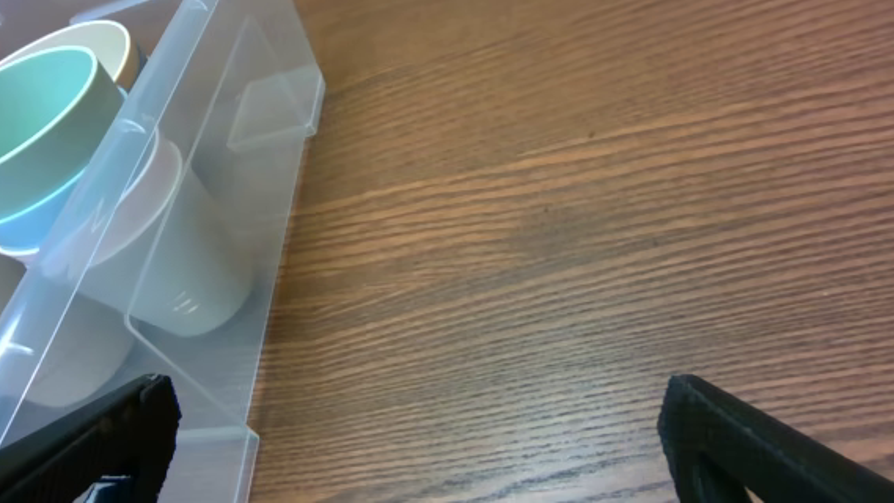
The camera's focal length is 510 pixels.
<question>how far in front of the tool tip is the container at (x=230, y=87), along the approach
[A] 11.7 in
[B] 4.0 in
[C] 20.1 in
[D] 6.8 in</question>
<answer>[D]</answer>
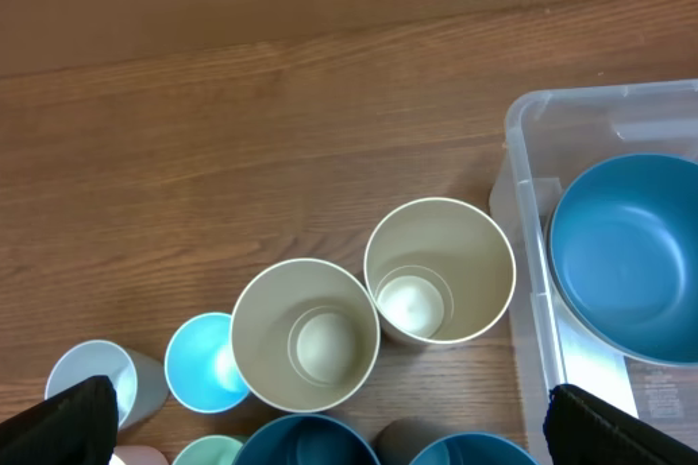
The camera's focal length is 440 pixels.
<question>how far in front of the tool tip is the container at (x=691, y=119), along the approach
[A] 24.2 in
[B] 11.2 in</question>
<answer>[B]</answer>
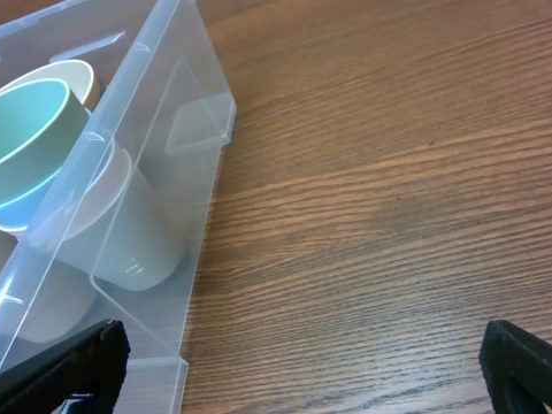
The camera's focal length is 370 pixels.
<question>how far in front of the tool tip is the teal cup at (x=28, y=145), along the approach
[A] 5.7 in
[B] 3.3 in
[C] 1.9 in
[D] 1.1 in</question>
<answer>[B]</answer>
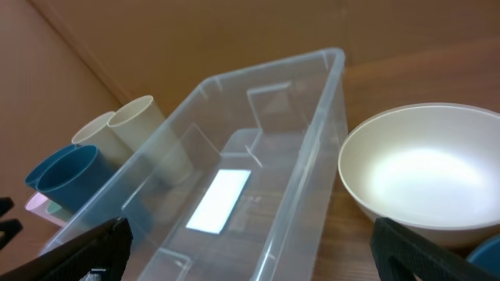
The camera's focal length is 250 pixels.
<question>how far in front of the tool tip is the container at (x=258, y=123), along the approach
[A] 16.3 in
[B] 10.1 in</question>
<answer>[A]</answer>
